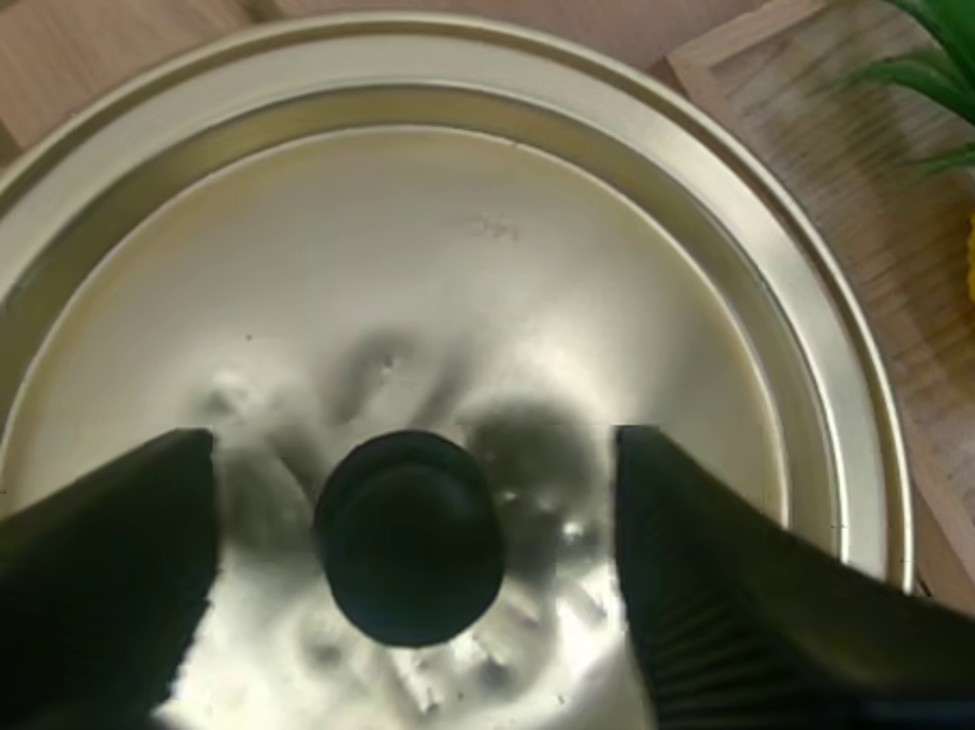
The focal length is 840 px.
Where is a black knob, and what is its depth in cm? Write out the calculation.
Pixel: (406, 537)
Opposite edges: (323, 564), (497, 515)
Size in pixels = √((497 − 323)² + (564 − 515)²) = 181 px
Physical size ≈ 2.4 cm
Distance = focal length × physical size ÷ size in pixels = 840 × 2.4 ÷ 181 = 11.1 cm
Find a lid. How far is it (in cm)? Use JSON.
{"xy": [447, 256], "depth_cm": 14.4}
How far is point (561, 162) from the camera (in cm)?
15.1
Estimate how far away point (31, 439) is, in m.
0.134
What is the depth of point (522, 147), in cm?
15.0
